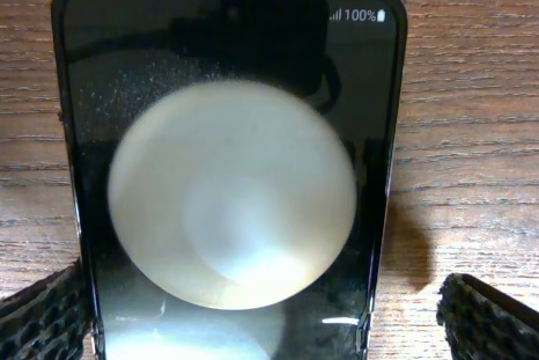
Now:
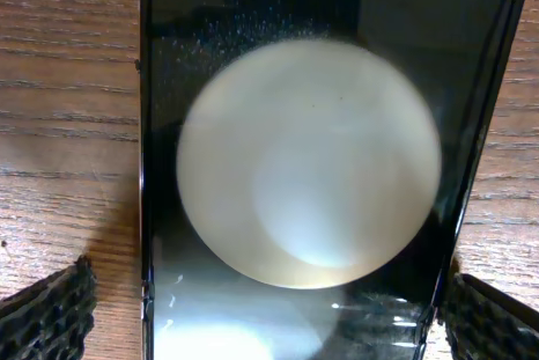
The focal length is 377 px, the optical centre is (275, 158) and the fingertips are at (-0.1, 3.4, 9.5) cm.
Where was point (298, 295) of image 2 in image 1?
[242, 316]
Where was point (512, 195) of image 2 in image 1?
[433, 203]
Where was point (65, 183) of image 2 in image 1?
[8, 230]
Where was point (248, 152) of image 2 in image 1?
[174, 188]
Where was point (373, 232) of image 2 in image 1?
[304, 251]
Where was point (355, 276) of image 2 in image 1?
[292, 292]
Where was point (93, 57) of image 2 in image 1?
[23, 110]
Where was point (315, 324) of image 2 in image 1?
[261, 341]
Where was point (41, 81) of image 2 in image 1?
out of view
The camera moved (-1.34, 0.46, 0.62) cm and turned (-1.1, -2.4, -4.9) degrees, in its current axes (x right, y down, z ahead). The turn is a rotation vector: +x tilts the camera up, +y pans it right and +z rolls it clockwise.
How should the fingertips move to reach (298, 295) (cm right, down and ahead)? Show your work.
Same point in image 1: (242, 316)
Lens distortion: small
With the camera's turn undone = (242, 316) rotated by (1.1, 2.4, 4.9) degrees = (245, 304)
Parallax in x = 245 - 298 = -53 px
Pixels from centre = 245 - 275 = -30 px
Depth = (focal length * move right - pixels from centre * move ahead) / parallax = (377 * (-1.34) - (-30) * 0.62) / (-53) = (-505.18 - (-18.6)) / (-53) = -486.58 / (-53) = 9.2 cm
Right of the camera = (x - centre x) * depth / focal length = (298 - 275) * 9.2 / 377 = 0.6 cm
Down from the camera = (y - centre y) * depth / focal length = (295 - 158) * 9.2 / 377 = 3.3 cm
Offset = (right, down, depth) - fingertips = (0.6, 3.3, 9.2) - (-0.1, 3.4, 9.5) = (0.7, -0.1, -0.3) cm
If I closed now, would that point be between the fingertips? yes
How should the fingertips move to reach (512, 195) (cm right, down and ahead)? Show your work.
Same point in image 1: (433, 203)
Lens distortion: small
With the camera's turn undone = (433, 203) rotated by (1.1, 2.4, 4.9) degrees = (447, 211)
Parallax in x = 447 - 512 = -65 px
Pixels from centre = 447 - 275 = 172 px
Depth = (focal length * move right - pixels from centre * move ahead) / parallax = (377 * (-1.34) - 172 * 0.62) / (-65) = (-505.18 - 106.64) / (-65) = -611.82 / (-65) = 9.4 cm
Right of the camera = (x - centre x) * depth / focal length = (512 - 275) * 9.4 / 377 = 5.9 cm
Down from the camera = (y - centre y) * depth / focal length = (195 - 158) * 9.4 / 377 = 0.9 cm
Offset = (right, down, depth) - fingertips = (5.9, 0.9, 9.4) - (-0.1, 3.4, 9.5) = (6.0, -2.5, -0.1) cm
If I closed now, would that point be between the fingertips? no
